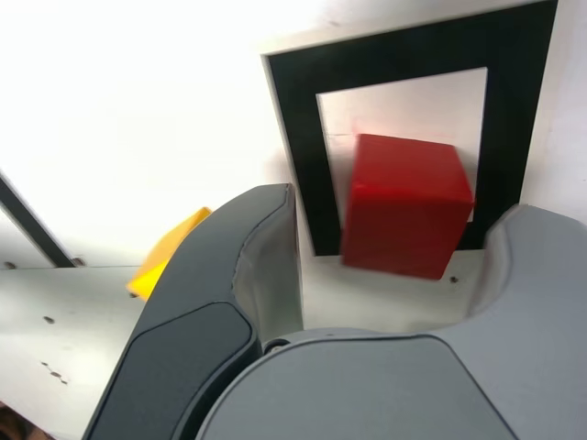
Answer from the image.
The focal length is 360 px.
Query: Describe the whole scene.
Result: A grey gripper reaches over a bright white surface with scattered dark spots. A red block sits between its fingers, overlapping a thick black square outline. Something yellow is partly hidden behind the left finger.
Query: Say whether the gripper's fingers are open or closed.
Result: Open
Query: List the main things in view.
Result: Gripper, red block, yellow object, black square outline, white surface
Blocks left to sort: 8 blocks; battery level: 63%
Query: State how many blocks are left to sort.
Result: 8 blocks
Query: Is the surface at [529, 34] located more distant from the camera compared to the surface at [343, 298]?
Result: No.
